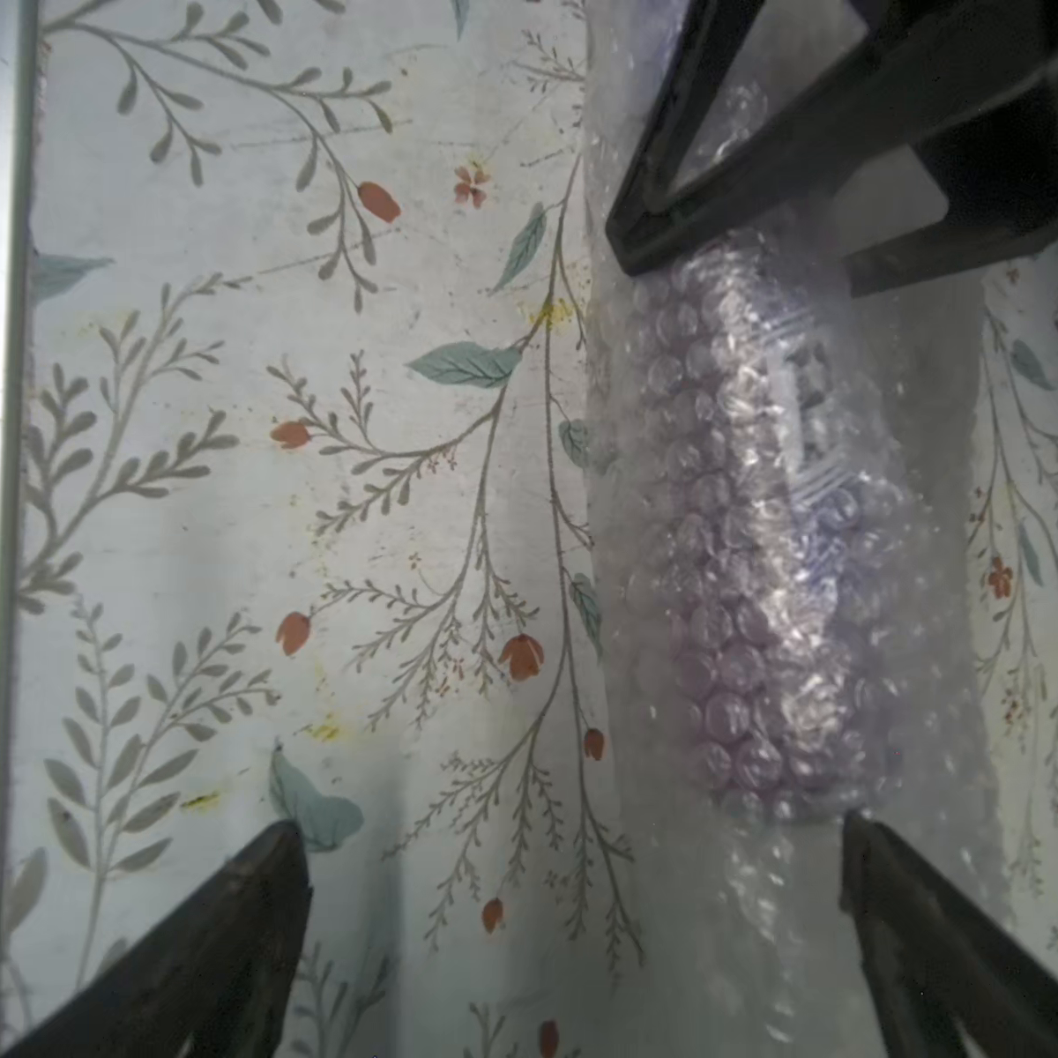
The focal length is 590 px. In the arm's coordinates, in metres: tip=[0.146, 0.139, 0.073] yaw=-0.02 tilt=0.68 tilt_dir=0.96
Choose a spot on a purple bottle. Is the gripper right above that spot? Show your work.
Purple bottle: at (754, 566)
Going straight down, the gripper lands at: (485, 749)
Error right in the image ≈ 0.039 m
Error up in the image ≈ 0.044 m
Image right, in the arm's axes = (cos(yaw), sin(yaw)) = (cos(-0.02), sin(-0.02)) = (1.000, -0.020)
Image up, in the arm's axes = (-sin(yaw), cos(yaw)) = (0.020, 1.000)
Move = error right * image right + error up * image up = 0.039 * (1.000, -0.020) + 0.044 * (0.020, 1.000) = (0.040, 0.043) m
Goal = tip + move = (0.146, 0.139) + (0.040, 0.043) = (0.186, 0.182) m
Distance to move = sqrt(0.040^2 + 0.043^2) = 0.059 m
Lined up (within 0.02 m)? 0.059 >= 0.02, so no
